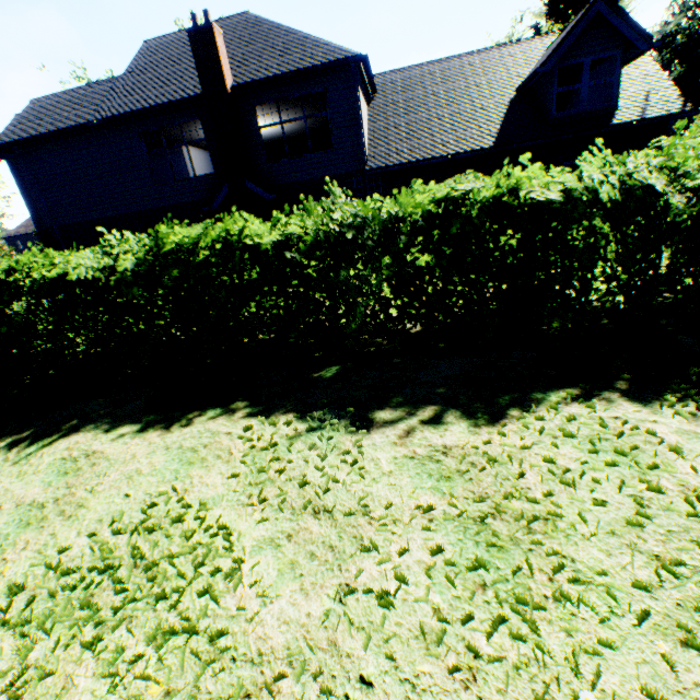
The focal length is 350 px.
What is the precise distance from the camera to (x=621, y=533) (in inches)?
90.9

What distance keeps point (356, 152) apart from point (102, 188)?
11189 mm

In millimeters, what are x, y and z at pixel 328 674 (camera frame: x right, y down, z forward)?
(-120, 1828, 1973)

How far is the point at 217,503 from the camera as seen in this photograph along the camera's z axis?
3.16 m

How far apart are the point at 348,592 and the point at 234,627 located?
2.49 ft

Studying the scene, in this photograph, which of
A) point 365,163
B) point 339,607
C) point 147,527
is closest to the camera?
point 339,607

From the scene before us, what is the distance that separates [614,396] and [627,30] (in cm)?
1367

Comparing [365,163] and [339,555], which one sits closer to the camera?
[339,555]

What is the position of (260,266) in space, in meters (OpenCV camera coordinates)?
(-1.40, -1.32, 5.52)

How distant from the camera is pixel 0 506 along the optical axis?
140 inches

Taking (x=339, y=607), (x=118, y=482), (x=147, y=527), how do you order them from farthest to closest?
(x=118, y=482)
(x=147, y=527)
(x=339, y=607)

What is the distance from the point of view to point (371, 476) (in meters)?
3.26

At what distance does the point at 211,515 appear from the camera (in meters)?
3.04

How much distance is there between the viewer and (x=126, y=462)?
12.5ft

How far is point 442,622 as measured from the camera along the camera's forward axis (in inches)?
82.5

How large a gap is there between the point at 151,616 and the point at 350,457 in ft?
6.21

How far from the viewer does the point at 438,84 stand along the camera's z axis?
14922 millimetres

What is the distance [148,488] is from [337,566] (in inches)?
79.8

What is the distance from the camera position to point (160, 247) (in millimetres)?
5359

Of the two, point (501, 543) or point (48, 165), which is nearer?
point (501, 543)

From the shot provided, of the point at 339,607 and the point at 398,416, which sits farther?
the point at 398,416

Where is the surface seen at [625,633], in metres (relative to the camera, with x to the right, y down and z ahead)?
(1.44, 1.49, 1.84)

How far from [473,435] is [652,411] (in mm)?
1676
